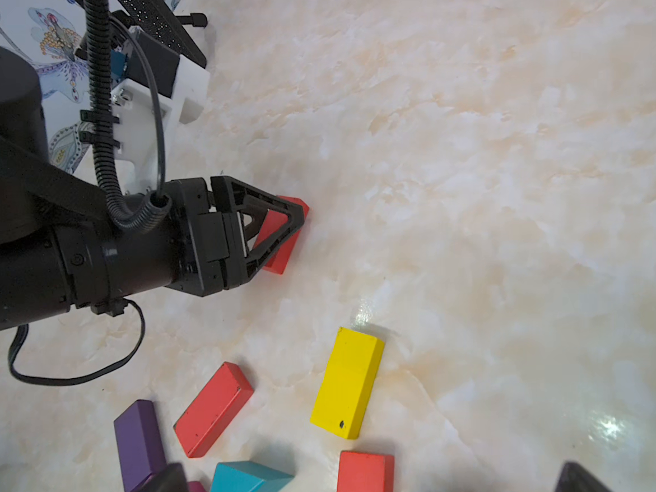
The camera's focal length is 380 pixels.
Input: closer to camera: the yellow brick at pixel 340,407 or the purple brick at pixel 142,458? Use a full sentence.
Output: Of the yellow brick at pixel 340,407 and the purple brick at pixel 142,458, the camera is closer to the yellow brick.
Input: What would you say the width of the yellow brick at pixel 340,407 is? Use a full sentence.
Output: The real width of the yellow brick at pixel 340,407 is roughly 3.3 cm.
